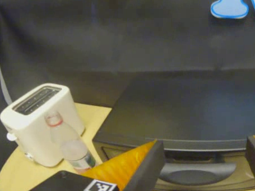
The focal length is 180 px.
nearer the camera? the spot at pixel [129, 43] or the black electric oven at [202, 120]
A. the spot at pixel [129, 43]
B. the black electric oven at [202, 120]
B. the black electric oven at [202, 120]
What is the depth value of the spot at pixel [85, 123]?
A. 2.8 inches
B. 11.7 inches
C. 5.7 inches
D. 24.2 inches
D. 24.2 inches
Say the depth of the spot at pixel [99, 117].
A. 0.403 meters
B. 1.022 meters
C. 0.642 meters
C. 0.642 meters
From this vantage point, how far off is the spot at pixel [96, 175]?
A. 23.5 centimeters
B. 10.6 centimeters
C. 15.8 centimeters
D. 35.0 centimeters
B. 10.6 centimeters
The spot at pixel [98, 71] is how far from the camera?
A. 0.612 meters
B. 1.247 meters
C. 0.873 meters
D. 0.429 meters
A. 0.612 meters
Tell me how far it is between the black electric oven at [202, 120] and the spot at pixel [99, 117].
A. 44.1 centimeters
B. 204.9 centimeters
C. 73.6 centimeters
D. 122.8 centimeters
A. 44.1 centimeters
